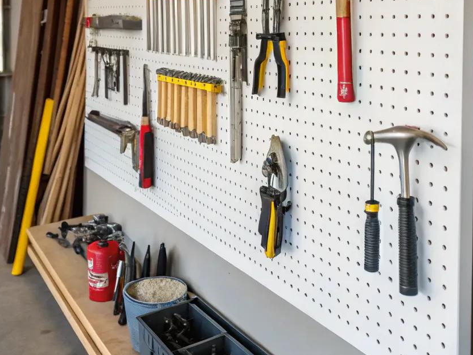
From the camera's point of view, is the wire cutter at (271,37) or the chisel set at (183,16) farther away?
chisel set
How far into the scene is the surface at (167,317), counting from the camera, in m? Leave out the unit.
1.669
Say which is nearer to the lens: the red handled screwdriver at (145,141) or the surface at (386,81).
surface at (386,81)
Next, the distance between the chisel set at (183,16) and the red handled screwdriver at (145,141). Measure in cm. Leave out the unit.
37.4
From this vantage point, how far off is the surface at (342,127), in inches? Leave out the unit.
49.2
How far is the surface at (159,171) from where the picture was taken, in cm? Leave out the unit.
187.4
